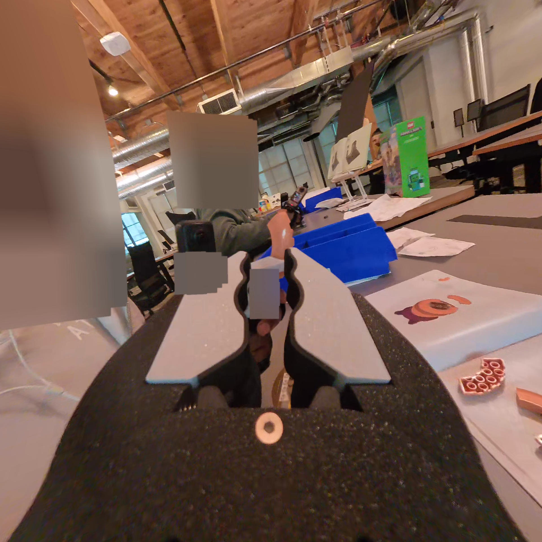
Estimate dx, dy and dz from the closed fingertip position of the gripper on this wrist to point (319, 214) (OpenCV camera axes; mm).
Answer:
(298, -330, 1235)

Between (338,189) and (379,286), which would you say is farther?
(338,189)

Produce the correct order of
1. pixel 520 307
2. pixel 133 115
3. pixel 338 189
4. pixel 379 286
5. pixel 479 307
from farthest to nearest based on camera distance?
pixel 133 115, pixel 338 189, pixel 379 286, pixel 479 307, pixel 520 307

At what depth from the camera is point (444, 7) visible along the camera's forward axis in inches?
153.91

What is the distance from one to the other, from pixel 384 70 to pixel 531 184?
14.766ft

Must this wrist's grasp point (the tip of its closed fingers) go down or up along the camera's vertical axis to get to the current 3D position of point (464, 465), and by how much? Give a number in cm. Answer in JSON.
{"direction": "down", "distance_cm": 5.1}

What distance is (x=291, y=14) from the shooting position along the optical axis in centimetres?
365.0

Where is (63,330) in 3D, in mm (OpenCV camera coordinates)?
(-213, 61, 234)

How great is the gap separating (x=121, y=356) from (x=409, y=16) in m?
6.759

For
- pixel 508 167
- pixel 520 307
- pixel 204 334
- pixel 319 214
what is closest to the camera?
pixel 204 334

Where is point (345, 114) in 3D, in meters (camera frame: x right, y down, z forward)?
(0.387, -0.806, 1.173)

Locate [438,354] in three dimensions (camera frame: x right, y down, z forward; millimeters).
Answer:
(182, 91, 248)

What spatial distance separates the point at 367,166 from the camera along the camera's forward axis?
158.19 inches

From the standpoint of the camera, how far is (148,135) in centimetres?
416.8

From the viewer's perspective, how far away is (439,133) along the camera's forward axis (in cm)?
485.9

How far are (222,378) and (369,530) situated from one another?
0.044 metres

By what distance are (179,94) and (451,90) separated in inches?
210.61

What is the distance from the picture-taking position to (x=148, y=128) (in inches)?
174.69

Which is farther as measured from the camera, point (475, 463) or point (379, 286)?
point (379, 286)

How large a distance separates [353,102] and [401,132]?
0.476 metres

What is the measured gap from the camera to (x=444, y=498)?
0.040 meters

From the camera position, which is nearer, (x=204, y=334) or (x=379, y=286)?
(x=204, y=334)

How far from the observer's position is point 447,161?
2.117 meters

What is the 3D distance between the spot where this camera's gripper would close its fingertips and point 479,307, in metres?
0.305

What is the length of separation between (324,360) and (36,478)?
0.724 ft

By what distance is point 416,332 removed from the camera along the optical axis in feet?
0.929

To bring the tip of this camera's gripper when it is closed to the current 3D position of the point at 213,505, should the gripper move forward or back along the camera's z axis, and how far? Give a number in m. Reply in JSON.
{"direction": "back", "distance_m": 0.104}
